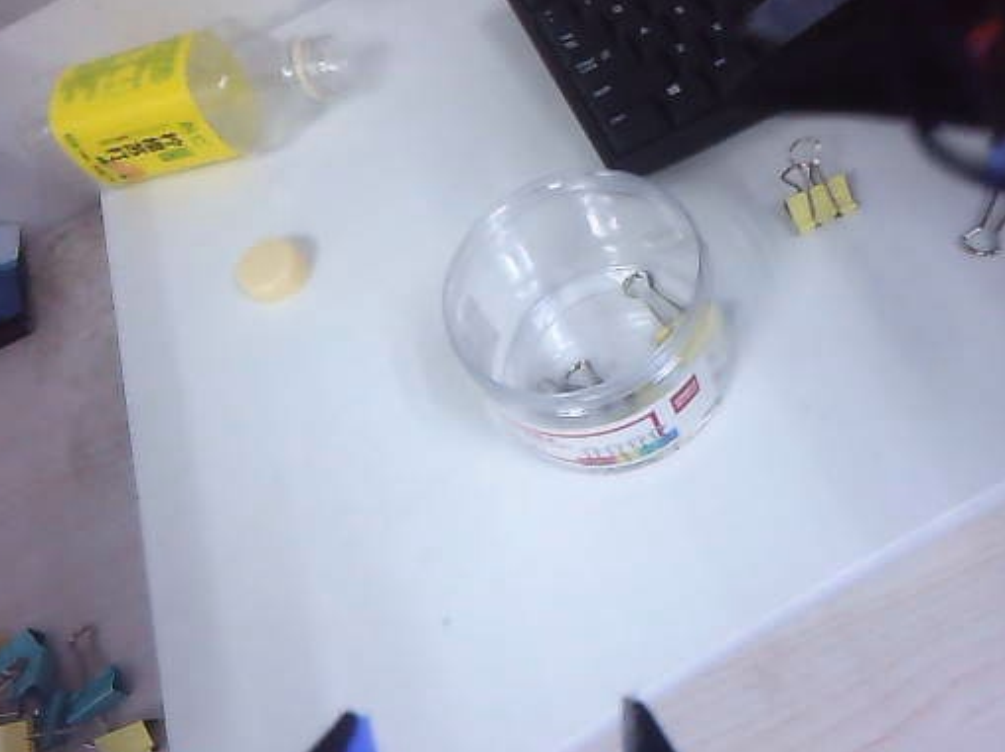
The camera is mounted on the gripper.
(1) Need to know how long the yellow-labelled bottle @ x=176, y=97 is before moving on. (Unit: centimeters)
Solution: 17.6 centimeters
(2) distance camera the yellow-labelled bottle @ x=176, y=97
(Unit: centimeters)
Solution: 46.2 centimeters
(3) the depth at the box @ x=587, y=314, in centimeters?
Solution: 39.2 centimeters
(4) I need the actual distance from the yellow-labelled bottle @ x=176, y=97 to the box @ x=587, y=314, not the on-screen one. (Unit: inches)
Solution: 9.8 inches
